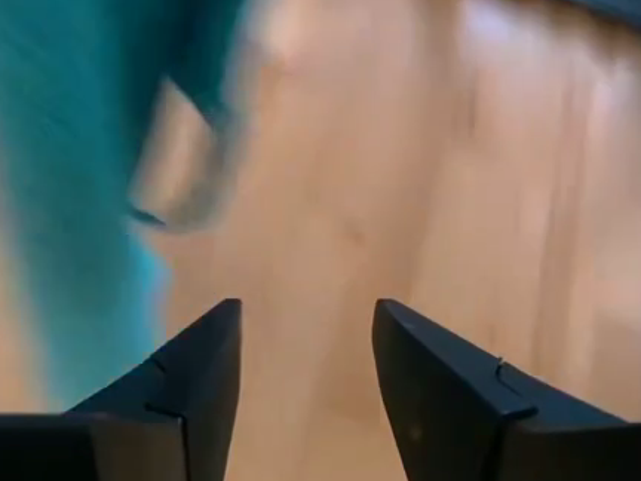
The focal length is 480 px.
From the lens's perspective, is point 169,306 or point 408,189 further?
point 408,189

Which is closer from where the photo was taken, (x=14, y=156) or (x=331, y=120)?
(x=14, y=156)

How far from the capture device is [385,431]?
12.02 inches

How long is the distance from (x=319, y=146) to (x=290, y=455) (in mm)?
216

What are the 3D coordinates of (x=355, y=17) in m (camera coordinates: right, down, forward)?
(0.029, -0.193, 0.422)

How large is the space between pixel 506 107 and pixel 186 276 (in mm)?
306

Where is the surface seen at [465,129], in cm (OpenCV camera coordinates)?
(11.7, -9.0, 40.8)

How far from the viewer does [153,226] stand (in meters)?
0.310

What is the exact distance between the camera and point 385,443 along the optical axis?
30.3 cm

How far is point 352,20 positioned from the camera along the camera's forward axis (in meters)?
0.419

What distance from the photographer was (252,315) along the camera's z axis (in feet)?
1.009

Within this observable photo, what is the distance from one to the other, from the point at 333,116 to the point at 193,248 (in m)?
0.154

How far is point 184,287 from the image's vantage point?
0.302 metres

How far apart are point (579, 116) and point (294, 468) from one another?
0.380m

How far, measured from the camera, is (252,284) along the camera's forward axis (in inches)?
12.39

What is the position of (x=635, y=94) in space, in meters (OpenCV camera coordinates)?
(0.289, -0.135, 0.476)

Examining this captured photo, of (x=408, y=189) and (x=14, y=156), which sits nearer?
(x=14, y=156)

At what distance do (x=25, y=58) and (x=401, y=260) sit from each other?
0.309 metres

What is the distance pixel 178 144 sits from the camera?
336mm

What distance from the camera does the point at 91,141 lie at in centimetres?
31.8

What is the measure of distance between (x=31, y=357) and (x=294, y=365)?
158 millimetres

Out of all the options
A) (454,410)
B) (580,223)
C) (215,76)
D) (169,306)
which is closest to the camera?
(454,410)

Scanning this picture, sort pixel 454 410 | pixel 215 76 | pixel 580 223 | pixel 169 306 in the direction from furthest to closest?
pixel 580 223, pixel 215 76, pixel 169 306, pixel 454 410
